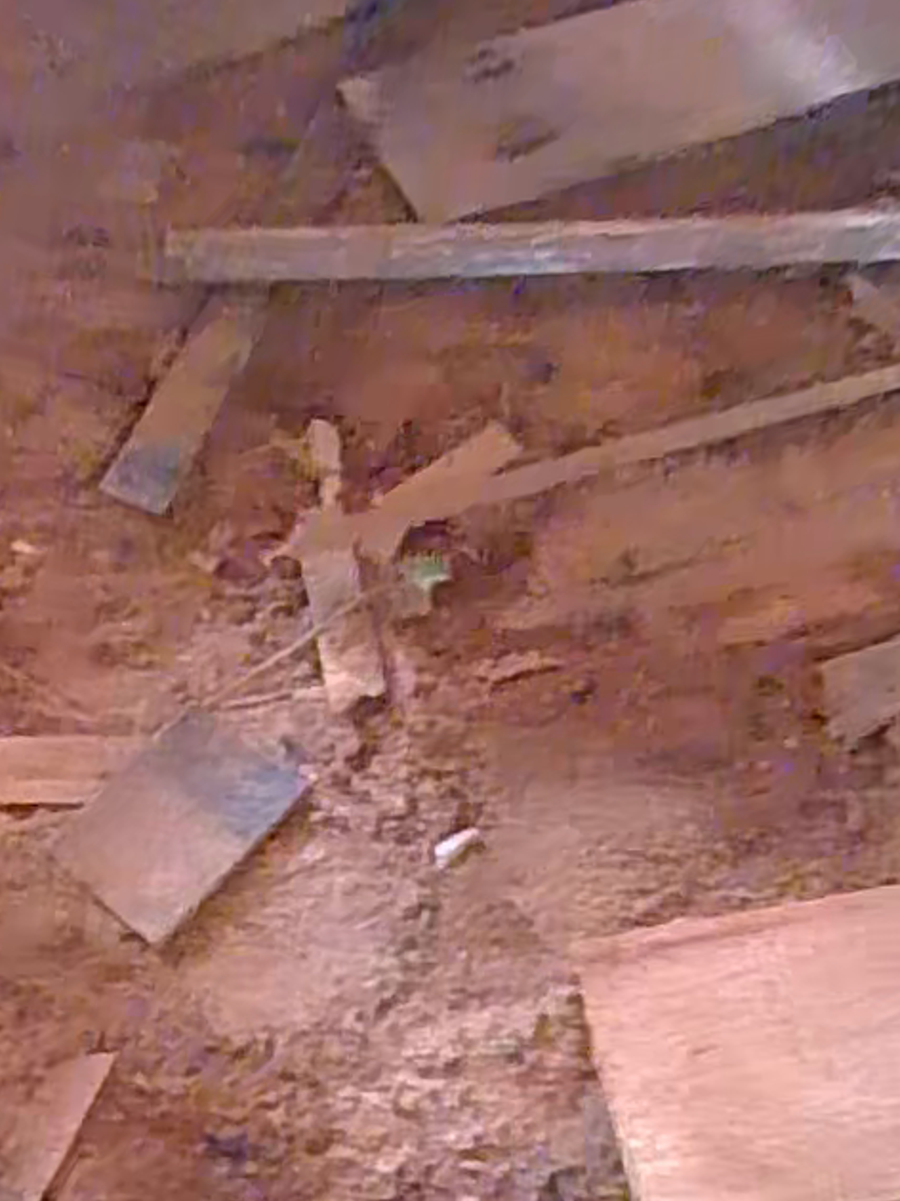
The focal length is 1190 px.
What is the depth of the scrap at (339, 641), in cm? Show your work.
Endpoints: (329, 547), (362, 710)
True size ≈ 8.1 cm
Size in the image = √((362 - 329)² + (710 - 547)²) = 166 px
Depth = focal length · true size / size in the image = 1190 · 8.1 / 166 = 58.1 cm
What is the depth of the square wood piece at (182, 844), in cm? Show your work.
Endpoints: (264, 734), (98, 904)
True size ≈ 10.8 cm
Size in the image = √((264 - 98)² + (904 - 734)²) = 238 px
Depth = focal length · true size / size in the image = 1190 · 10.8 / 238 = 54.0 cm
